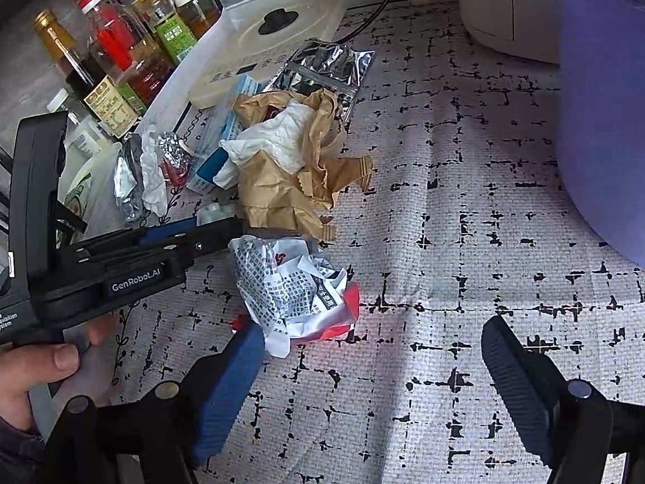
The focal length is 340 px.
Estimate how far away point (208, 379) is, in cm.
7.8
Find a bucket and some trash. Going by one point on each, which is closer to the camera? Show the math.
Bucket: at (636, 142), depth ≈ 10.0 cm
Trash: at (292, 290), depth ≈ 15.3 cm
Compare the depths: 10.0 < 15.3
Closer: bucket
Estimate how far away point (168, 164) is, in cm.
27.0
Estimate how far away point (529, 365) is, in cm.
8.2
